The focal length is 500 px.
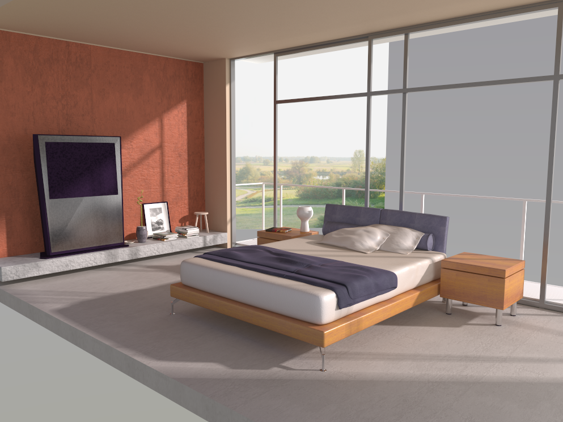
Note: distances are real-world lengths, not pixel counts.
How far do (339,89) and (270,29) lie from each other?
19917 mm

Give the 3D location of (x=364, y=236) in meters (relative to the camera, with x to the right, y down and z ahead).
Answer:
(0.92, 0.28, 5.60)

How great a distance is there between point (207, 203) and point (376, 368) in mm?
5530

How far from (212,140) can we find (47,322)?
4.34m

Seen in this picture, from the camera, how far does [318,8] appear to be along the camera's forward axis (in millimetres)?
5318

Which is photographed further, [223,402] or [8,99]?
[8,99]

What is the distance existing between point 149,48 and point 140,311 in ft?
13.6

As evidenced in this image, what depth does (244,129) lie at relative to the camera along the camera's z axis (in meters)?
25.1

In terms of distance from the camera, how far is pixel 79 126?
7.07 meters

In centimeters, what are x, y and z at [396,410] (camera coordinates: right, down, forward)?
(73, 128, 324)

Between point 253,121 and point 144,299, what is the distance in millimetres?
20260

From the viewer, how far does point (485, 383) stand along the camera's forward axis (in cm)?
362

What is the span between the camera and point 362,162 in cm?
2612

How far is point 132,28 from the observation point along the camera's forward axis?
619 centimetres

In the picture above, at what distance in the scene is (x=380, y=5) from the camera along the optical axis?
5233 millimetres

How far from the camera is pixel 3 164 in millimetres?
6387

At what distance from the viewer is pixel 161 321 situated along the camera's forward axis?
4887 mm

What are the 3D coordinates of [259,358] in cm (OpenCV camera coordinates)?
(-17, 118, 403)

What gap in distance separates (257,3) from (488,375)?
13.3 feet

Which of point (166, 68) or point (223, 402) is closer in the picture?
point (223, 402)

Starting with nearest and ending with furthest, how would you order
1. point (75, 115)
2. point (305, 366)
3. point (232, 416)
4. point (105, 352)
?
1. point (232, 416)
2. point (305, 366)
3. point (105, 352)
4. point (75, 115)

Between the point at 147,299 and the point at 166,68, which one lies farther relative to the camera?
the point at 166,68

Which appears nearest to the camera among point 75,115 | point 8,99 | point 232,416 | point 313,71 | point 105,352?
point 232,416
